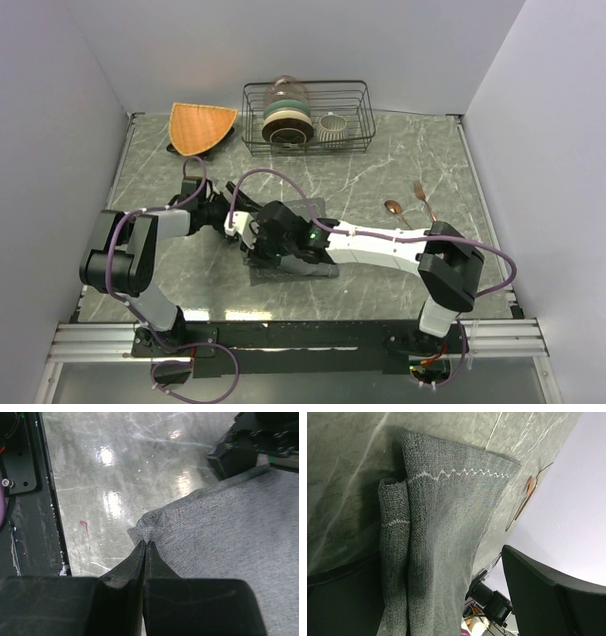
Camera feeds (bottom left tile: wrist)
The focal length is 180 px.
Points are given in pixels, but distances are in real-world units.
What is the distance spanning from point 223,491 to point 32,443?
258 millimetres

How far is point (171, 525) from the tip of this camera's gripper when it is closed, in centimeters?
8.1

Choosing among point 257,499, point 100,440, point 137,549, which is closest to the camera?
point 137,549

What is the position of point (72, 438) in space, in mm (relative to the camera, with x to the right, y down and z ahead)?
(-109, -114, 247)

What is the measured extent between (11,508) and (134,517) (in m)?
0.169

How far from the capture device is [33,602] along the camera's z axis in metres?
0.031

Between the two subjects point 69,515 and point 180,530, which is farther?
point 69,515

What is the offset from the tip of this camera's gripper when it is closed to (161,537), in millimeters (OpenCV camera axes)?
(15, -1, 75)

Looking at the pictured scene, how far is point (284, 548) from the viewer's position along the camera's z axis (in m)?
0.232

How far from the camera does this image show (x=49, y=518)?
0.249 m

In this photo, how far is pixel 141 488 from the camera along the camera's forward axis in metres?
0.245

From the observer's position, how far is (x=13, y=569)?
249 millimetres

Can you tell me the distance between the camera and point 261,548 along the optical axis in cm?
23.2

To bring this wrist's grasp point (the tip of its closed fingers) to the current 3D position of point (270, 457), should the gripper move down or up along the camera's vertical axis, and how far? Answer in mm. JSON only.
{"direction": "up", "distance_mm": 69}

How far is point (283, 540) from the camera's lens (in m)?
0.231

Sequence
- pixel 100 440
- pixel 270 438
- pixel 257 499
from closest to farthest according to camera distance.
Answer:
pixel 270 438 → pixel 257 499 → pixel 100 440

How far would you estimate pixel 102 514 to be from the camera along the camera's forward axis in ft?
0.813

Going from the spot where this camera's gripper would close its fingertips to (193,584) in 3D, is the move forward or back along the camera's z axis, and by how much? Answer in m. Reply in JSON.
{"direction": "back", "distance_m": 0.116}

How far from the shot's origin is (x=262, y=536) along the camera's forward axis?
0.756ft

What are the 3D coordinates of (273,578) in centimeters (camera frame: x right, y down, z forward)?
(15.5, 7.2, 23.4)

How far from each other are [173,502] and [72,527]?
141 millimetres

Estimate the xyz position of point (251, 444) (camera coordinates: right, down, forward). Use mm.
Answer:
(81, -65, 151)

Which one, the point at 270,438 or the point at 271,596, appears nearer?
the point at 270,438

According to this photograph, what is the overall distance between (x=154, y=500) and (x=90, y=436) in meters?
0.122

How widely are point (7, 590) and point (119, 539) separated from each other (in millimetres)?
216

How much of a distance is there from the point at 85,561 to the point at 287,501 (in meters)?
0.270

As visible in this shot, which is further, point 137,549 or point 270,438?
point 270,438
